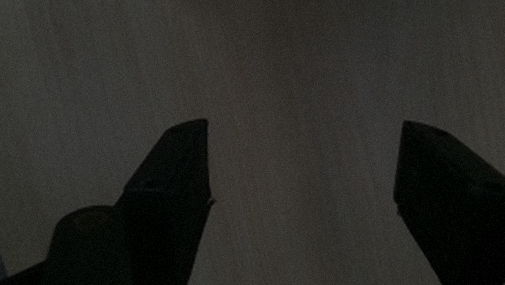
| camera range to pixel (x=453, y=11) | 8.8 inches |
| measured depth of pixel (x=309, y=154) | 9.4 inches |
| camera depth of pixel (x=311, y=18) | 8.7 inches |
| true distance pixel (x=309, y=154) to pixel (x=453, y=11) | 4.8 inches |
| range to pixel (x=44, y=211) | 9.2 inches |
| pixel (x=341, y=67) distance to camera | 9.0 inches |
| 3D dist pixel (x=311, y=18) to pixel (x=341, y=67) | 1.3 inches |
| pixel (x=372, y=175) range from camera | 9.7 inches |
